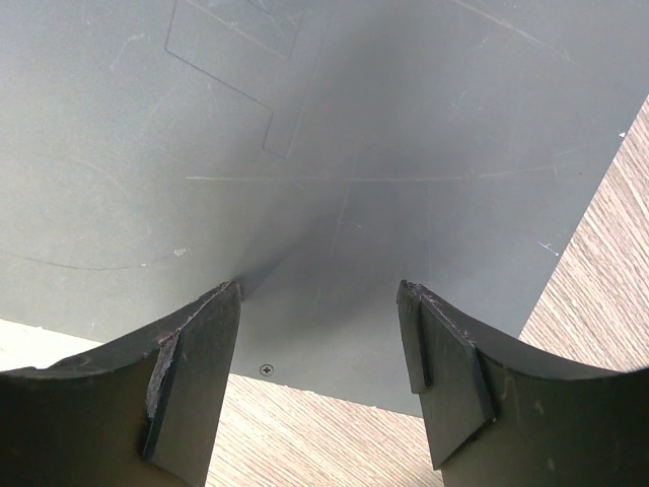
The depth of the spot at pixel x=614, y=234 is 210 mm.
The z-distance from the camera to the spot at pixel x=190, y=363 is 97 mm.
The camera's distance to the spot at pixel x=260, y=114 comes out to 135 mm.
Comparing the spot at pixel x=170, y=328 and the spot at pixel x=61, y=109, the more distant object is the spot at pixel x=61, y=109.
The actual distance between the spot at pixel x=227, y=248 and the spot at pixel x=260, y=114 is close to 50 mm.
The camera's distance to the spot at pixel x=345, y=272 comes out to 156 mm.
